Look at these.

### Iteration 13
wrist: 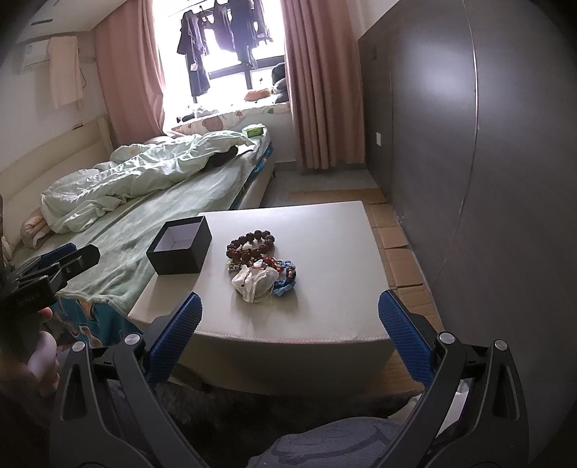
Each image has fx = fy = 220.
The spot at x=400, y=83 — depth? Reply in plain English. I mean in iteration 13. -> About 0.81 m.

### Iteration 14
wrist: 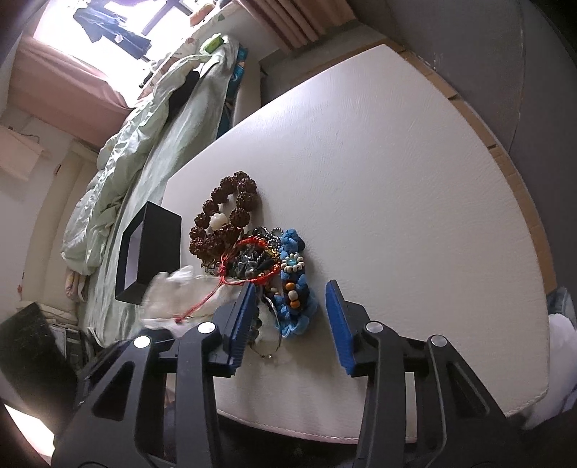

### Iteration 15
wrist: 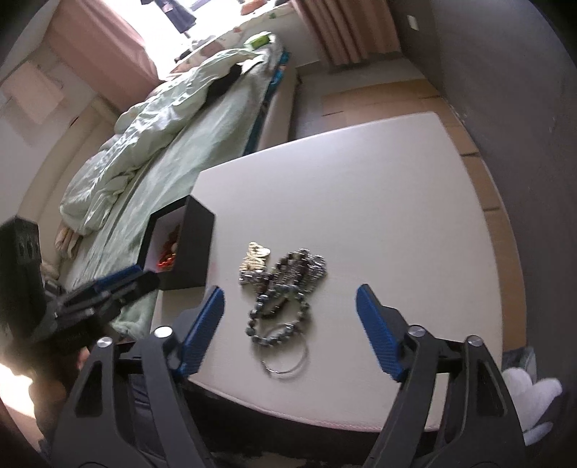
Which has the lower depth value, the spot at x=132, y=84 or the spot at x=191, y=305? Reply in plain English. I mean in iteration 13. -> Pretty sure it's the spot at x=191, y=305.
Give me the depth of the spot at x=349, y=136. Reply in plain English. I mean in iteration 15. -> The spot at x=349, y=136 sits about 0.29 m away.
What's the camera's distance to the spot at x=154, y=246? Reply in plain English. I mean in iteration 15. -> That's 0.32 m.
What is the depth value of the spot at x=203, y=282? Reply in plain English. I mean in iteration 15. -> 0.28 m, roughly.
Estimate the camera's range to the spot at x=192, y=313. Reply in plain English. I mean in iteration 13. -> Around 0.10 m.
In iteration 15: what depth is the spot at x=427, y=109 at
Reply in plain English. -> That's 0.80 m.
